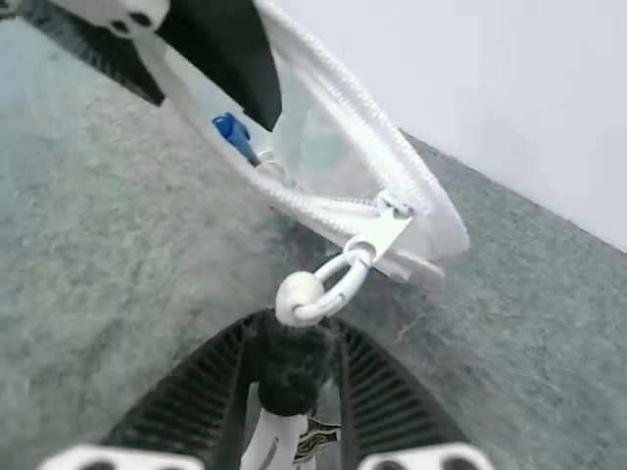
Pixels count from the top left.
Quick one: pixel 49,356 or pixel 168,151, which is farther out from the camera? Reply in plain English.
Pixel 168,151.
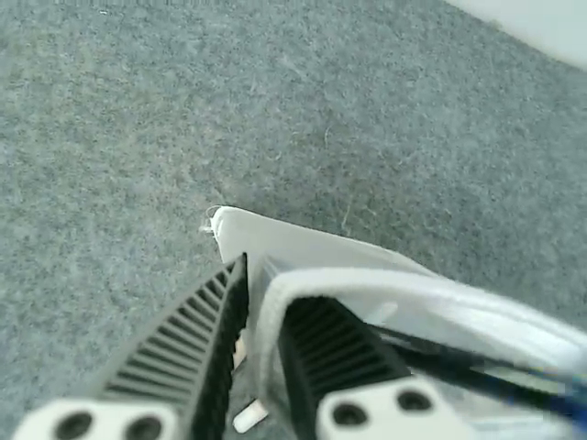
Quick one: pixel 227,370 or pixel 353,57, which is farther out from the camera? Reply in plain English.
Pixel 353,57.
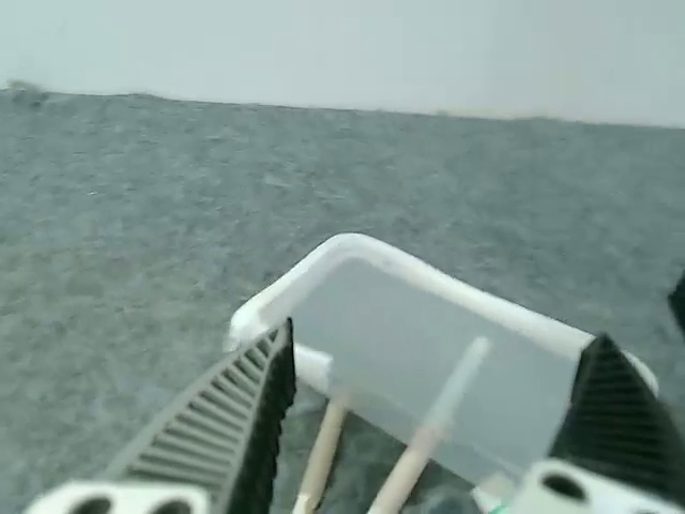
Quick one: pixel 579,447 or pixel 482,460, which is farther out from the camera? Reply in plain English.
Pixel 482,460.
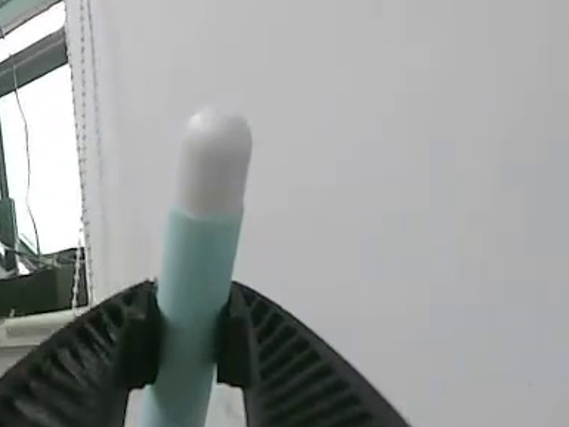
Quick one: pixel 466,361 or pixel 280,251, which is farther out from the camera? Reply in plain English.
Pixel 280,251.
